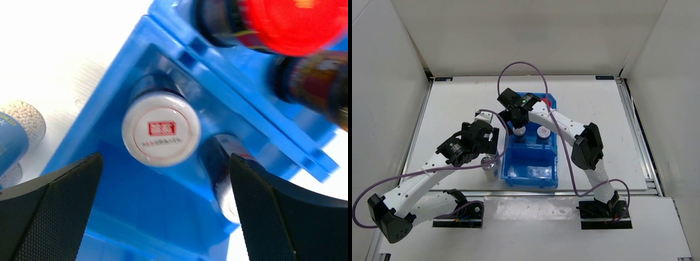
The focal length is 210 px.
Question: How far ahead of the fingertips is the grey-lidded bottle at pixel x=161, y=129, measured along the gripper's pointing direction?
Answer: around 25 millimeters

